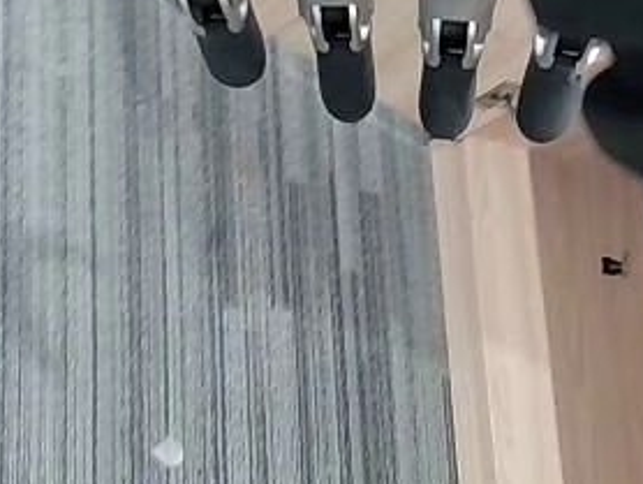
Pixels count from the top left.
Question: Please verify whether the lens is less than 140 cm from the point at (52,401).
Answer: Yes.

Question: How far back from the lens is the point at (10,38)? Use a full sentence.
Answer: The camera sees the point at (10,38) at a depth of 67.8 cm.

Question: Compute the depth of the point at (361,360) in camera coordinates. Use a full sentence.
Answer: In camera coordinates, the point at (361,360) has a depth of 77.6 cm.

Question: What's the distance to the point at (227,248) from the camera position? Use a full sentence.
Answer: In this image, the depth of the point at (227,248) is roughly 72.9 cm.

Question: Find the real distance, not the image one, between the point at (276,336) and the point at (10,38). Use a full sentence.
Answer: The segment joining the point at (276,336) and the point at (10,38) has a length of 34.8 cm.

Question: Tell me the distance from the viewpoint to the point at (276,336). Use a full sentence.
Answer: Seen from the camera, the point at (276,336) lies at a depth of 73.1 cm.

